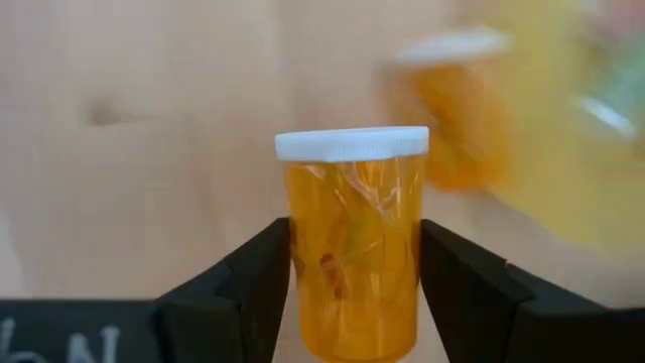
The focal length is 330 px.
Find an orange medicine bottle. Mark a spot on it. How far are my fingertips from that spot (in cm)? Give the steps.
Where the fingertips would meet: pixel (353, 238), depth ≈ 10.9 cm
Orange medicine bottle: pixel (353, 252), depth ≈ 9.0 cm
Ahead = object depth − fingertip depth = 9.0 − 10.9 = -1.9 cm
Right of the fingertips ≈ -0.2 cm
Down from the fingertips ≈ 0.1 cm
Total distance = √(ahead² + right² + down²) = √((-1.9)² + (-0.2)² + 0.1²) = 1.9 cm
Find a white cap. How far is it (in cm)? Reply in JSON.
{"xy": [353, 144], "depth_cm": 8.6}
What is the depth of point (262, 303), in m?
0.077
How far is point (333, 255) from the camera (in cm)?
9.2
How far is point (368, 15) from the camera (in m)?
0.162
